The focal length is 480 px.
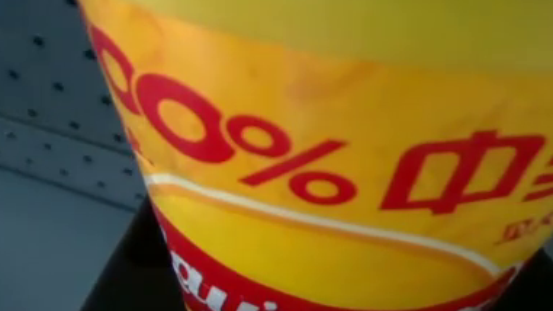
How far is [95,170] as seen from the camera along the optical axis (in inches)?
11.40

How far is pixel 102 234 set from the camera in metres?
0.303

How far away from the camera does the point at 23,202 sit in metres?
0.321

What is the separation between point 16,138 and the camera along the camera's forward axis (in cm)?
29.7

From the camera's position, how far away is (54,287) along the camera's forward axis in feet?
0.925

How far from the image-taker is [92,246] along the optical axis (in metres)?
0.299

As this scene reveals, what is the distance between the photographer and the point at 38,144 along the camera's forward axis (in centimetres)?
29.2
